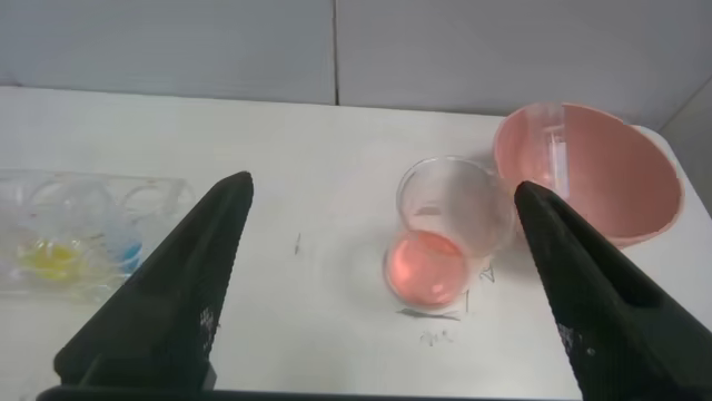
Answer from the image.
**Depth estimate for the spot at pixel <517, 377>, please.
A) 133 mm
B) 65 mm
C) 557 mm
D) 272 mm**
D)

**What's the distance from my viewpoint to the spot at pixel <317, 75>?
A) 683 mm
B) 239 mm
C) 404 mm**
C)

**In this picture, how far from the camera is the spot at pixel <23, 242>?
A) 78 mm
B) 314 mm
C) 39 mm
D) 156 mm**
B)

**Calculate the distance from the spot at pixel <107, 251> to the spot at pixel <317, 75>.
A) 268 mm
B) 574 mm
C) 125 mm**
A)

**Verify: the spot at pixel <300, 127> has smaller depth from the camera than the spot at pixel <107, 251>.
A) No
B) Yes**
A)

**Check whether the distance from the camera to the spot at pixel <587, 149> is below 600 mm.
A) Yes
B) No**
A)

